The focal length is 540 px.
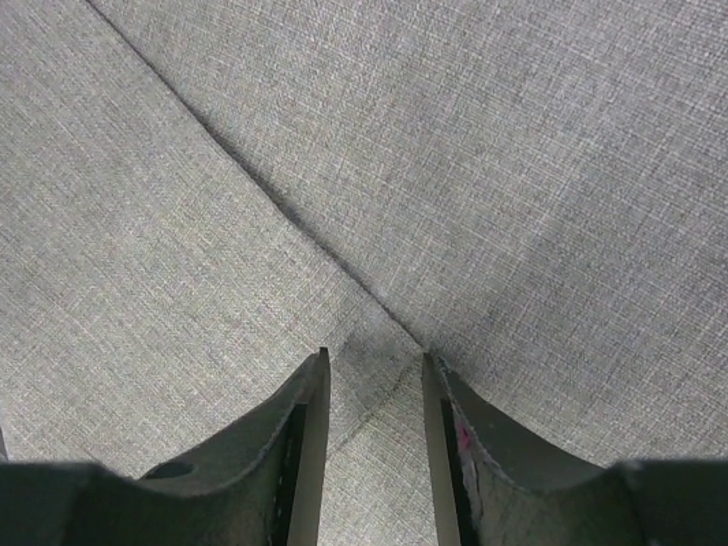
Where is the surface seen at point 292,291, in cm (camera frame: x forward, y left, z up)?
(16.4, 2.1, -0.6)

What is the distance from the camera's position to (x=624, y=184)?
128 millimetres

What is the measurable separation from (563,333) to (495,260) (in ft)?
0.086

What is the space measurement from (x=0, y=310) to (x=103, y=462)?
0.233 feet

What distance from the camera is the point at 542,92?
132mm

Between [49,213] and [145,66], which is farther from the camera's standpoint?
[49,213]

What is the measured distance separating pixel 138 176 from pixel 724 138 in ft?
0.548

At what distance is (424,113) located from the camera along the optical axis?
143 millimetres

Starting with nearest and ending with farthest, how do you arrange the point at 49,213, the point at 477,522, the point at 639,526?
the point at 639,526, the point at 477,522, the point at 49,213

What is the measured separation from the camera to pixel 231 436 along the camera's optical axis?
0.089 meters

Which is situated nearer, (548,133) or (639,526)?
(639,526)

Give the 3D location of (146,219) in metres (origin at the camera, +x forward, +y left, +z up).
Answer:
(0.179, 0.072, 0.018)

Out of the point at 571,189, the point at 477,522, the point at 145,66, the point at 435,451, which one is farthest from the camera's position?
the point at 145,66

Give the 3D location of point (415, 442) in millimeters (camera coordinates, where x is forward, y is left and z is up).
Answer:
(156, -15, -50)

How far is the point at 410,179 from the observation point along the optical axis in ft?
0.481

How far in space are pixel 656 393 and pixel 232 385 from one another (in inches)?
4.96

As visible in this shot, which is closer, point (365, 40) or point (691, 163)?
point (691, 163)

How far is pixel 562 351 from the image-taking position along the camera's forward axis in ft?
0.454

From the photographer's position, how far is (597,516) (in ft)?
0.123

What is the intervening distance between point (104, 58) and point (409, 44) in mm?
102

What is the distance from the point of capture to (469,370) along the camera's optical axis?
14.8 cm

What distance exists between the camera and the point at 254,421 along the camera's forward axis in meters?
0.096
